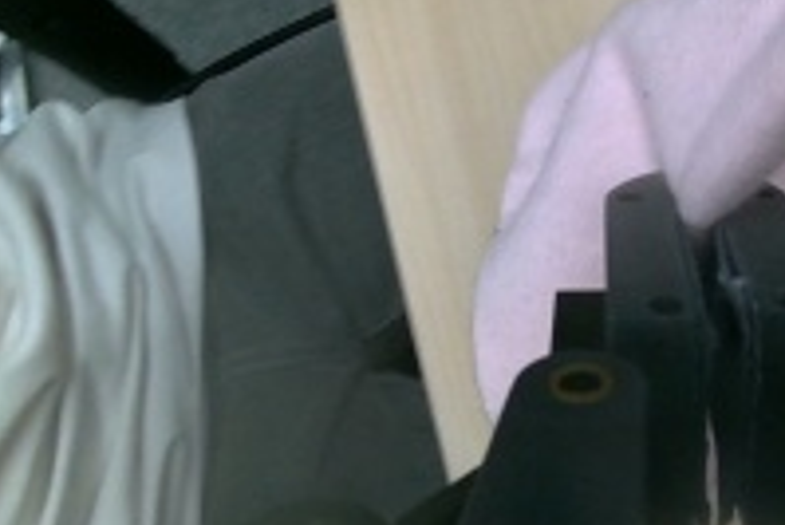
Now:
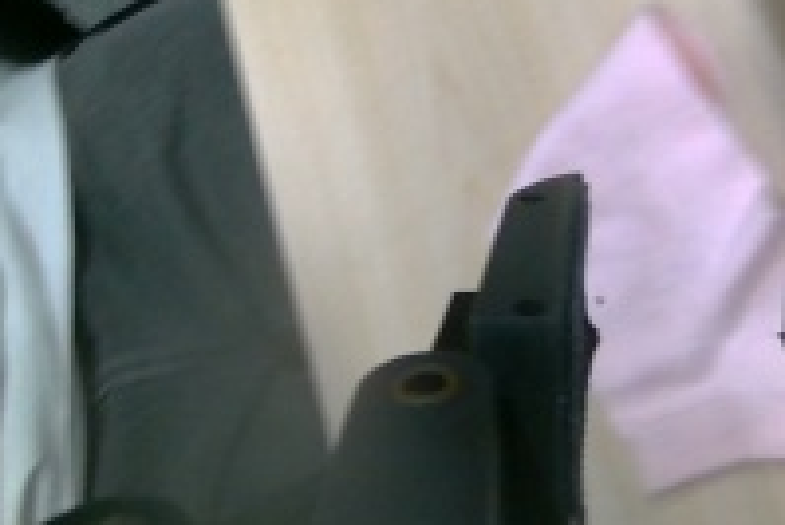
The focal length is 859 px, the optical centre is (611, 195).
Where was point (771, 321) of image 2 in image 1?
out of view
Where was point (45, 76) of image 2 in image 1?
[176, 111]
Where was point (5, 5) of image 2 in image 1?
[132, 50]
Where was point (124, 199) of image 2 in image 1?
[245, 216]
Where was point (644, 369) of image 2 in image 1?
hidden
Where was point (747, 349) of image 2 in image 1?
hidden
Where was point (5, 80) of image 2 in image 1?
[140, 114]
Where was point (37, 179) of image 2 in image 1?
[173, 198]
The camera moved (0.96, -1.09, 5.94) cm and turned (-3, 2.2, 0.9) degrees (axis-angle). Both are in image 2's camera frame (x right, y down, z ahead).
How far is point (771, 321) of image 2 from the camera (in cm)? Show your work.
Same point in image 1: out of view, so can't triangulate
Estimated depth: about 24.8 cm
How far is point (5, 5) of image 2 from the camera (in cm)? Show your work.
Same point in image 1: (132, 50)
Lens distortion: small
Corrected for the turn = (132, 50) rotated by (3, -2.2, -0.9) degrees = (80, 8)
Shift in x = 80 - 5 = 75 px
Pixels from centre = 80 - 611 = -531 px
Depth = (focal length * move right - pixels from centre * move ahead) / shift = (859 * 0.96 - (-531) * 5.94) / 75 = (824.64 - (-3154.14)) / 75 = 3978.78 / 75 = 53.1 cm
